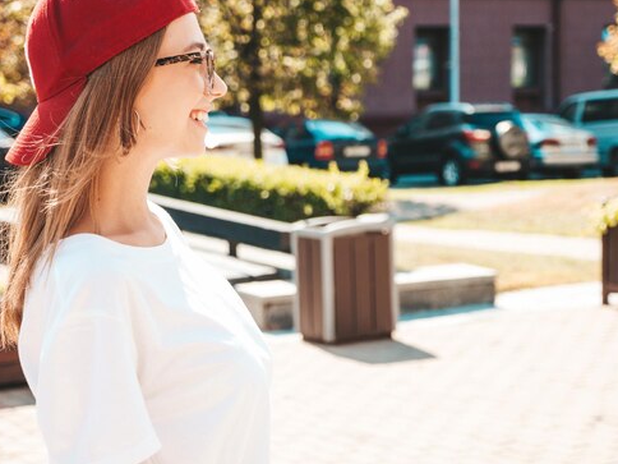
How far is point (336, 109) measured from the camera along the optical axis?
19.8 meters

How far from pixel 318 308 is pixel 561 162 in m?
16.7

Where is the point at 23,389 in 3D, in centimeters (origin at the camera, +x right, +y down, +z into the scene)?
(-188, 103, 751)

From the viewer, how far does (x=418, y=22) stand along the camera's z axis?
3646 centimetres

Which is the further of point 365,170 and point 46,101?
point 365,170

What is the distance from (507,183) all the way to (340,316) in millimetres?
15220

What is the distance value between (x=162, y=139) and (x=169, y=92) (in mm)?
77

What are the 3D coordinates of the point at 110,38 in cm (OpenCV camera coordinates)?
(-30, -29, 172)

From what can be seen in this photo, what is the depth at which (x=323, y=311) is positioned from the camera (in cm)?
886

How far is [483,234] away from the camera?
15566 millimetres

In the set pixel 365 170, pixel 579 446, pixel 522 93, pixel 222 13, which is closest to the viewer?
pixel 579 446

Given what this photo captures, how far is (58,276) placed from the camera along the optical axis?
5.39 feet

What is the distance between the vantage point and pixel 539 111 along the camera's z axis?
3879 centimetres

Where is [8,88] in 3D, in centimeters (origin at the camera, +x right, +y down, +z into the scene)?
(-434, -207, 1650)

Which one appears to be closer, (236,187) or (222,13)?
(236,187)

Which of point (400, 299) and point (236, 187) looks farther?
point (236, 187)

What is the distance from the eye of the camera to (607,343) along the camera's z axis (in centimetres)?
879

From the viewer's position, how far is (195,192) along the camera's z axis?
14478 mm

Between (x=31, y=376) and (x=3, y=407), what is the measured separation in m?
5.62

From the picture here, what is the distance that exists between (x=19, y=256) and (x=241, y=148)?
19.5m

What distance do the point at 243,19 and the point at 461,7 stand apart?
20325 mm

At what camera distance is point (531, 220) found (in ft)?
55.4

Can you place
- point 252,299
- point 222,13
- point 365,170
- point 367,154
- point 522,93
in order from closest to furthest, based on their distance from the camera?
point 252,299 < point 365,170 < point 222,13 < point 367,154 < point 522,93
